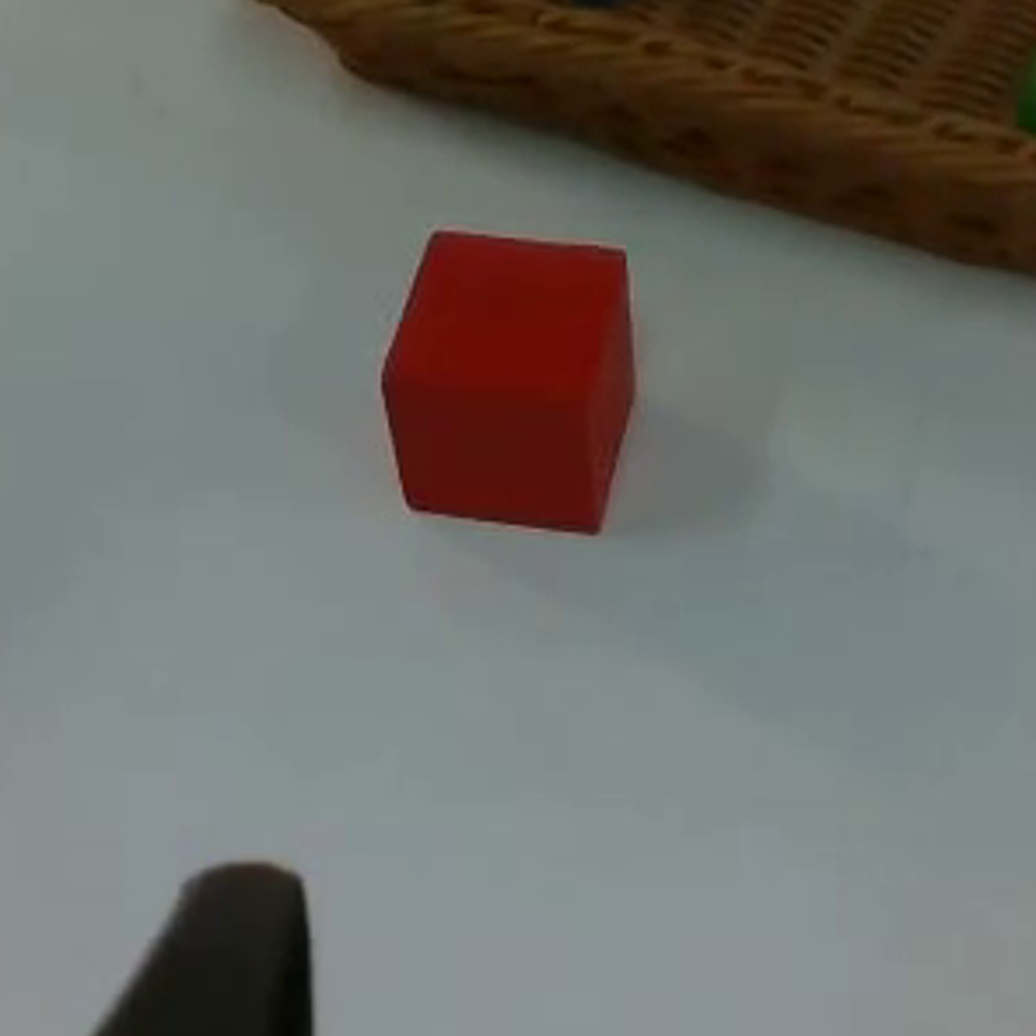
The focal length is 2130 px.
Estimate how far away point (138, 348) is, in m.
0.558
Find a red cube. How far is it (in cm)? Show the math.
Location: (509, 379)
Opposite edges: (490, 521), (525, 243)
Apparent size = √((525 − 490)² + (521 − 243)²) = 280 px
Actual size ≈ 6.5 cm
Distance = focal length × actual size ÷ apparent size = 2130 × 6.5 ÷ 280 = 49.4 cm
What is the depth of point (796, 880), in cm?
43.5
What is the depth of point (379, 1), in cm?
54.4
